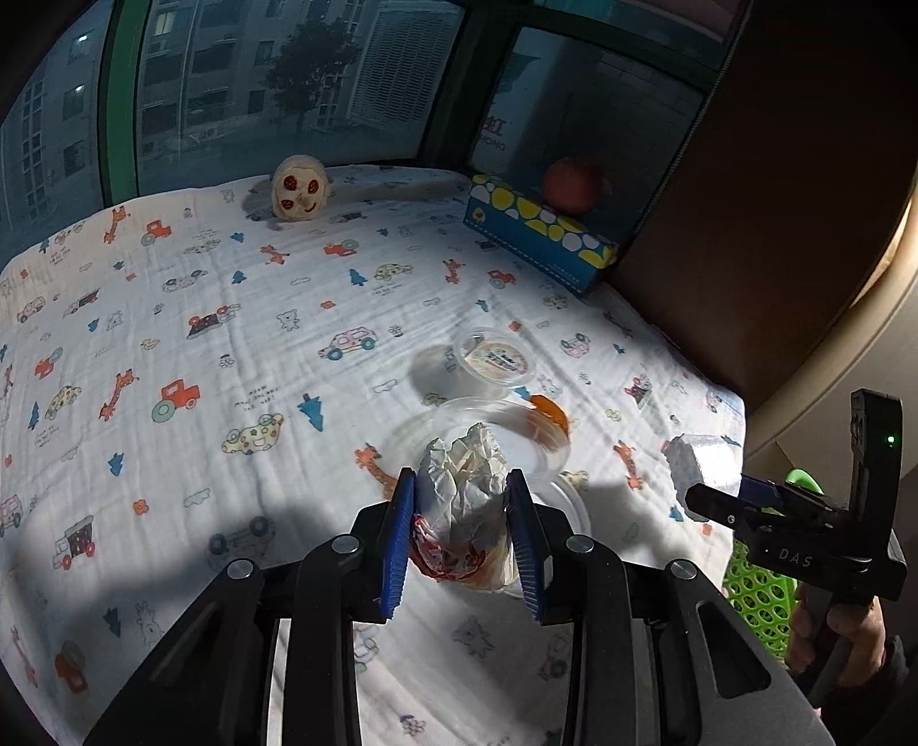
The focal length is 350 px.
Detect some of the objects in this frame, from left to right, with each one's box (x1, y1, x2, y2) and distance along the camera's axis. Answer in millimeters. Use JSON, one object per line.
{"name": "round beige toy", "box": [271, 155, 330, 221], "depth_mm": 348}
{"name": "clear plastic bowl", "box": [406, 398, 570, 492], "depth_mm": 271}
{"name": "blue tissue box", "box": [464, 174, 619, 294], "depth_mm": 417}
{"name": "orange plastic object", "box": [530, 394, 569, 436], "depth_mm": 266}
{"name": "red ball", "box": [542, 158, 603, 216], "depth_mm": 382}

